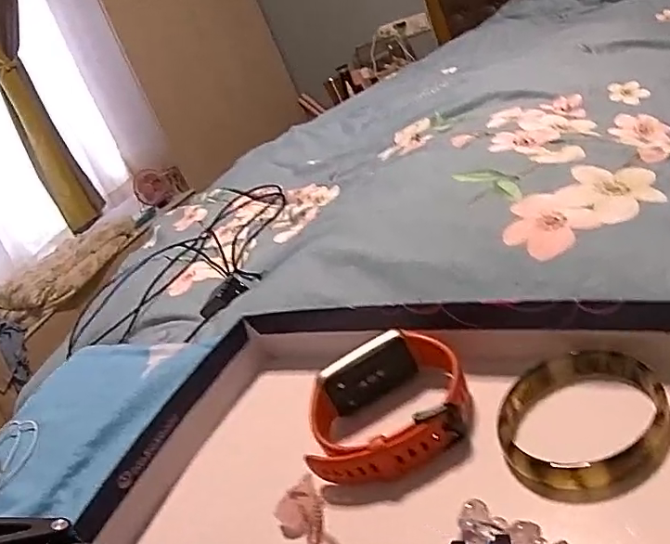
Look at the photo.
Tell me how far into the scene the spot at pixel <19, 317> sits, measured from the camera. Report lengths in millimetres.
2011 millimetres
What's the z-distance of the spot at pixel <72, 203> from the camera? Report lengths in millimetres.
2421 millimetres
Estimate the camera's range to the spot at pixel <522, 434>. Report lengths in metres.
0.192 metres
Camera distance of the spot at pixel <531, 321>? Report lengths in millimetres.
212 millimetres
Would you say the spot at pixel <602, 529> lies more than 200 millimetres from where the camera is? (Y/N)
N
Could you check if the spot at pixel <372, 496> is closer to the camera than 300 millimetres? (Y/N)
Y
